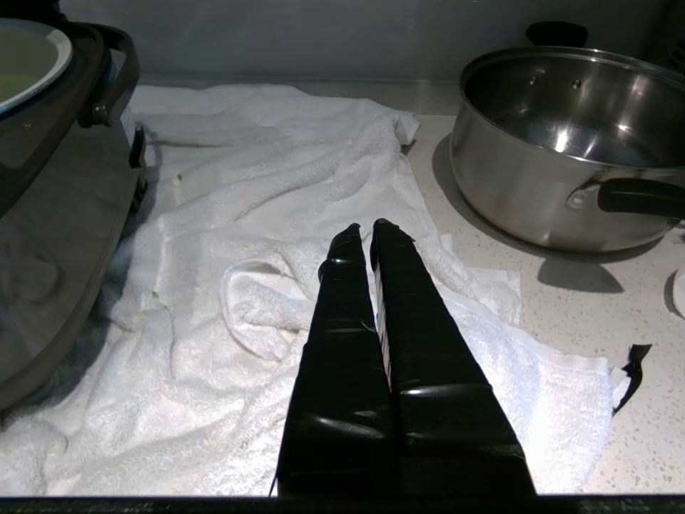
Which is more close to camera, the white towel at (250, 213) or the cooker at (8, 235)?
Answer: the cooker
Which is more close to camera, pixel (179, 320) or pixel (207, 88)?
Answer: pixel (179, 320)
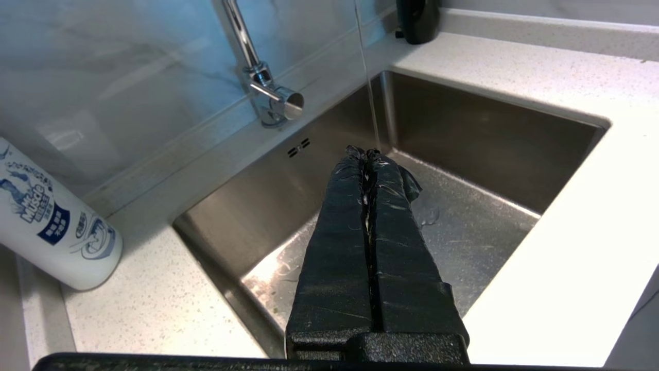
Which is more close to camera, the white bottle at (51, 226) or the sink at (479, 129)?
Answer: the white bottle
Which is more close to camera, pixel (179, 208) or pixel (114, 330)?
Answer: pixel (114, 330)
